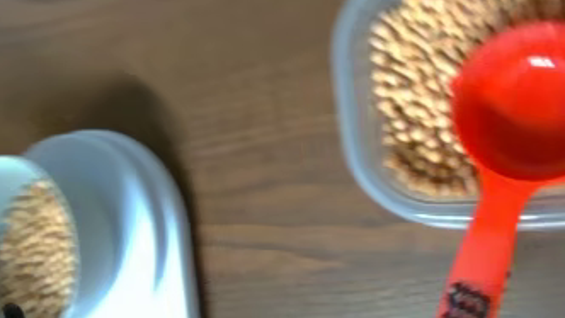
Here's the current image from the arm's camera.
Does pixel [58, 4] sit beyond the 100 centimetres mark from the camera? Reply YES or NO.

NO

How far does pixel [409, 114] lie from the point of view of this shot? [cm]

Around 25.5 centimetres

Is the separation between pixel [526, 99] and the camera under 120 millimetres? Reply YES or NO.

NO

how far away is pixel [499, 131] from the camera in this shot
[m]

Around 0.226 metres

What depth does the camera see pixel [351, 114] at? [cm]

Around 24.4 centimetres

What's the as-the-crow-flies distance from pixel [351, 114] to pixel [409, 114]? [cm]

Around 3.0 centimetres

